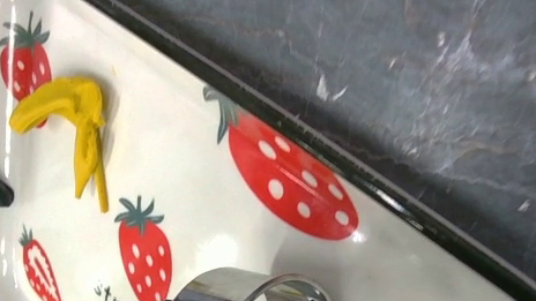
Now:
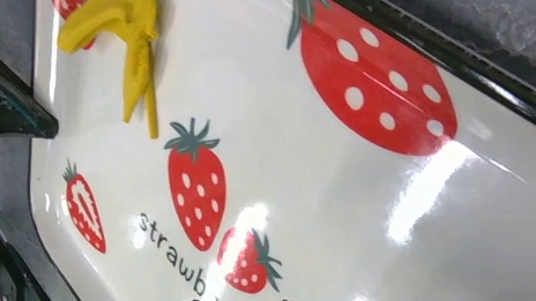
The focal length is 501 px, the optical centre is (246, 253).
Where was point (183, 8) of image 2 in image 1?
[126, 101]
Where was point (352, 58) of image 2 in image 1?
[272, 157]
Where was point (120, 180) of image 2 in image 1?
[74, 247]
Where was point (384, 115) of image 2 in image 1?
[300, 205]
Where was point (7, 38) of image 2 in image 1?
out of view
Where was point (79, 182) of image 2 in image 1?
[35, 247]
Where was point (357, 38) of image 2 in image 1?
[273, 143]
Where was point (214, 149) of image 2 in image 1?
[159, 224]
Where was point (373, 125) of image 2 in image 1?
[293, 212]
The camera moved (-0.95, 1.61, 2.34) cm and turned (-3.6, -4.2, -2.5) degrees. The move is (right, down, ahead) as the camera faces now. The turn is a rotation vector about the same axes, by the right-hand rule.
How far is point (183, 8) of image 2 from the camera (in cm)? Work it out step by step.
Same point in image 1: (126, 101)
Lens distortion: small
With the camera's turn undone = (126, 101) rotated by (3.6, 4.2, 2.5) degrees = (170, 64)
Shift in y = 64 - 8 = 56 px
Pixels from centre = 64 - 253 = -189 px
Depth = (focal length * move down - pixels from centre * move ahead) / shift = (501 * 1.61 - (-189) * 2.34) / 56 = (806.61 - (-442.26)) / 56 = 1248.87 / 56 = 22.3 cm
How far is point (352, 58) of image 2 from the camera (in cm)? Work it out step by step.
Same point in image 1: (272, 157)
Lens distortion: small
With the camera's turn undone = (272, 157) rotated by (3.6, 4.2, 2.5) degrees = (315, 125)
Shift in y = 125 - 58 = 67 px
Pixels from centre = 125 - 253 = -128 px
Depth = (focal length * move down - pixels from centre * move ahead) / shift = (501 * 1.61 - (-128) * 2.34) / 67 = (806.61 - (-299.52)) / 67 = 1106.13 / 67 = 16.5 cm
